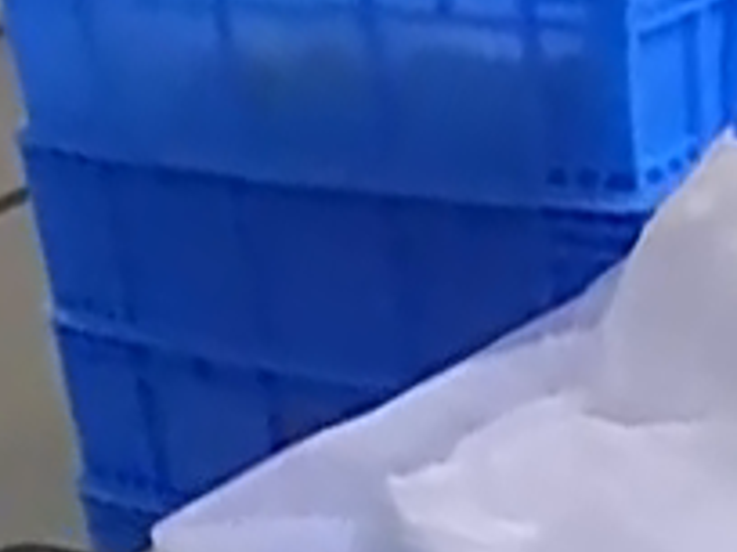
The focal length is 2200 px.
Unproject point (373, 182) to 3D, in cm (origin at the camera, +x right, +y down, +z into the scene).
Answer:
(0.3, -4.6, 107.3)

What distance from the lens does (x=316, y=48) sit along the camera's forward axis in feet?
3.656

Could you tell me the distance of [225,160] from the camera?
1.157m

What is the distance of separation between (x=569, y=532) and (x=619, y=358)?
69mm

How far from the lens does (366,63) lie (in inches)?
43.04

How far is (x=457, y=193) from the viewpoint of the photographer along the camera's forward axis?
3.363ft

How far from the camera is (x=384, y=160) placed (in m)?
1.088

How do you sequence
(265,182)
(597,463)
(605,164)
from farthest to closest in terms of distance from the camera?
(265,182)
(605,164)
(597,463)

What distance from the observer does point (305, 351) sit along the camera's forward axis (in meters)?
1.104

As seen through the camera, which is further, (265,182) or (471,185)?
(265,182)

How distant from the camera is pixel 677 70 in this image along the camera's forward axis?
3.428 ft

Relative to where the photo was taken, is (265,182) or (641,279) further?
(265,182)

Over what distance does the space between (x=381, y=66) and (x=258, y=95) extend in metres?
0.090

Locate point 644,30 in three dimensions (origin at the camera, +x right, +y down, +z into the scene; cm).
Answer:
(12.7, -11.3, 101.3)

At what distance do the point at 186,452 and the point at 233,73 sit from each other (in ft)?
0.689

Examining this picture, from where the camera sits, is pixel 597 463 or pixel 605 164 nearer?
pixel 597 463

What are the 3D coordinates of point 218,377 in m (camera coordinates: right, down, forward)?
(-0.078, 0.053, 1.145)

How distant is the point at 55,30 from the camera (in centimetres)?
125.1

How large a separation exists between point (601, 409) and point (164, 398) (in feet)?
2.249

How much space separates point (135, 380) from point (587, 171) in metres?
0.340

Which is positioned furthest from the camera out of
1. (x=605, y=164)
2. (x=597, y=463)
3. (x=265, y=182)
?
(x=265, y=182)

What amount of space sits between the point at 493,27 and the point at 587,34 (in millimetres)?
43

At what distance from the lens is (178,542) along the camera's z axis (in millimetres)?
482
